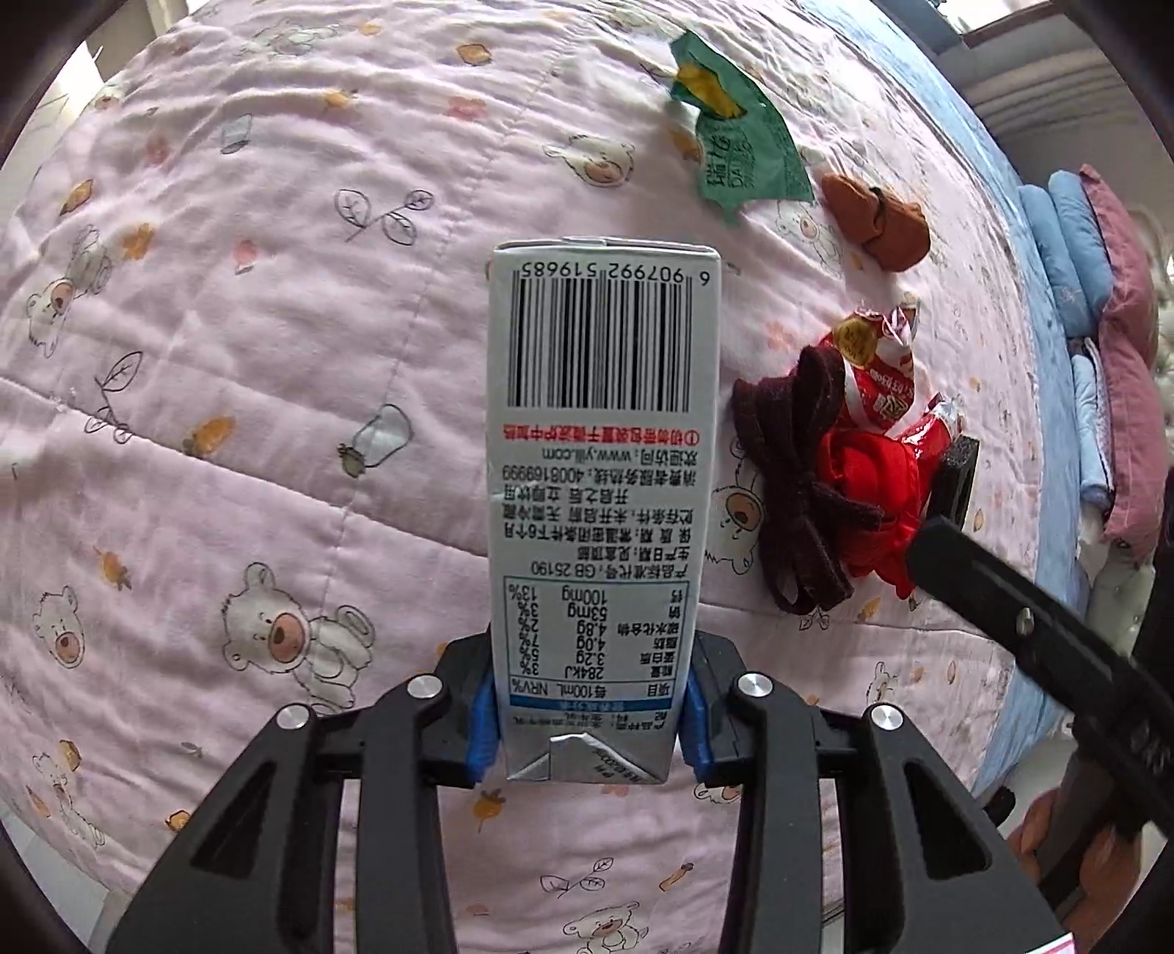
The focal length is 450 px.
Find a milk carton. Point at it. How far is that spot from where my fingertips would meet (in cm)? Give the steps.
Where the fingertips would meet: pixel (587, 608), depth ≈ 13.1 cm
Milk carton: pixel (599, 478), depth ≈ 7.1 cm
Ahead = object depth - fingertip depth = 7.1 - 13.1 = -6.0 cm
Right of the fingertips ≈ 0.2 cm
Down from the fingertips ≈ -3.7 cm
Total distance = √(ahead² + right² + down²) = √((-6.0)² + 0.2² + (-3.7)²) = 7.1 cm
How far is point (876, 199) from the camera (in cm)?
19.4
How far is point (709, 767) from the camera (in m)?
0.063
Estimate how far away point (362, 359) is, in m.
0.128
